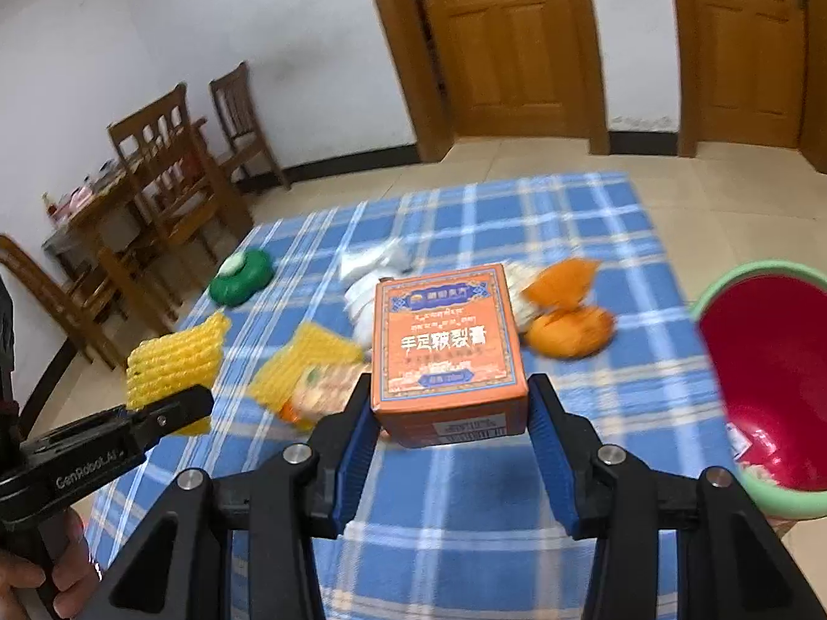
> How wide does the orange carton box measure? Use centimeters. Roughly is fine. Say it as you would aloud.
four centimetres
> please estimate depth for the blue plaid cloth
Use centimeters. Roughly is fine. Say it as you would aloud.
seventeen centimetres
> Estimate the camera's range to the orange carton box. Use centimeters. Roughly is fine. Say it as you would aloud.
ten centimetres
